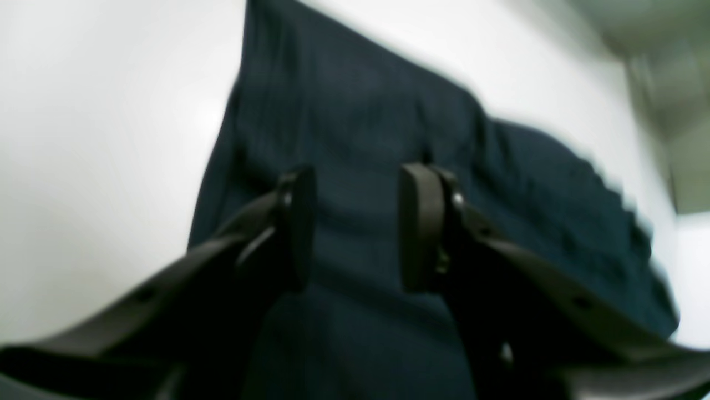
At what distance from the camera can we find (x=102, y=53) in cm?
16.5

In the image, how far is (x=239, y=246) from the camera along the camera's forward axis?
0.253 feet

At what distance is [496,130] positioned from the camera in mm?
312

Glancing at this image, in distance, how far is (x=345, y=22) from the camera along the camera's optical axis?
0.828 feet

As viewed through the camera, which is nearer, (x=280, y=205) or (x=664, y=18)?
(x=280, y=205)

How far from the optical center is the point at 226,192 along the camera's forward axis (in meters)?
0.183

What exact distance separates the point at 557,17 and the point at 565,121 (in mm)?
184

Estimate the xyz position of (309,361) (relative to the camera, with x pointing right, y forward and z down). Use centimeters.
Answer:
(-3.2, 18.7, 9.8)

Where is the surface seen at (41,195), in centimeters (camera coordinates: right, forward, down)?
(-15.4, 14.3, -0.4)

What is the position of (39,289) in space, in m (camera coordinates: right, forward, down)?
(-0.149, 0.136, 0.040)

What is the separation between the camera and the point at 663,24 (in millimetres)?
497

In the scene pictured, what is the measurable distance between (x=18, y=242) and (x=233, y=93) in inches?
5.20

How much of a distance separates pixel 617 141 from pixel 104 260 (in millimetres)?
642

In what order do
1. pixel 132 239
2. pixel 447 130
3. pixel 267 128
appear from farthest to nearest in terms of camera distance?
pixel 447 130, pixel 267 128, pixel 132 239

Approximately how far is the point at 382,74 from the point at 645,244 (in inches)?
18.37

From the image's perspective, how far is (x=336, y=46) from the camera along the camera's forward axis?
0.790 ft

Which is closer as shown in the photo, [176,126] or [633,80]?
[176,126]

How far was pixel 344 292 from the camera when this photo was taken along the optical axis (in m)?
0.206

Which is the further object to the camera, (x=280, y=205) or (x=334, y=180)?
(x=334, y=180)

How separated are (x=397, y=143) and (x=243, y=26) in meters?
0.140

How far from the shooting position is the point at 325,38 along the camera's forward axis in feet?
0.778

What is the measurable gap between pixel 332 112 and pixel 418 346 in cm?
18.7

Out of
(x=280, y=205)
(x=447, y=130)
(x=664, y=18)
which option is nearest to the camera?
(x=280, y=205)
